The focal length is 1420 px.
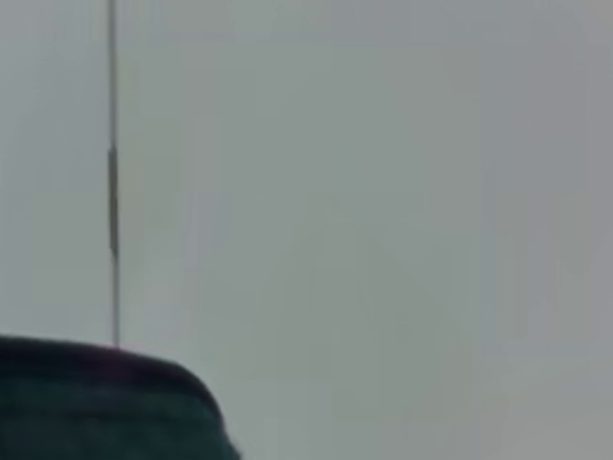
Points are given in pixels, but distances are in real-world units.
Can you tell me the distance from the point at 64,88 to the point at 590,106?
264mm

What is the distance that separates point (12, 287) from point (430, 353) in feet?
0.87

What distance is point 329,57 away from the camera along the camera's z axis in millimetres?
453

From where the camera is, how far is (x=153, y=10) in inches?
20.53

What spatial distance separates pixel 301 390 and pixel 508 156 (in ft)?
0.43

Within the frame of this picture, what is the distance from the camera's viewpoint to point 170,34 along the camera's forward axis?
20.31 inches

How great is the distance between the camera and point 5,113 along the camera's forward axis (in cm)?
62.4

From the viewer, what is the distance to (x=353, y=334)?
0.47 metres

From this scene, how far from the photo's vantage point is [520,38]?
396 millimetres

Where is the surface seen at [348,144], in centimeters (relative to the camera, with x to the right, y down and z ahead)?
(1.3, -2.7, 45.2)

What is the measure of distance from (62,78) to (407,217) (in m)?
0.20

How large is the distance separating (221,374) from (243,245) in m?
0.06

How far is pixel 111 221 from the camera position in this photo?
0.57m

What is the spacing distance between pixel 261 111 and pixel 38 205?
167 mm

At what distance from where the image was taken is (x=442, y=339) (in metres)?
0.44

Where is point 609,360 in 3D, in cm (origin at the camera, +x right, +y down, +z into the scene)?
(8.1, 3.5, 39.0)

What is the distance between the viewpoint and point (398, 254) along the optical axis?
444mm

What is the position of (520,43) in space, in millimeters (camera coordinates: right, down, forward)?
(58, -50, 396)
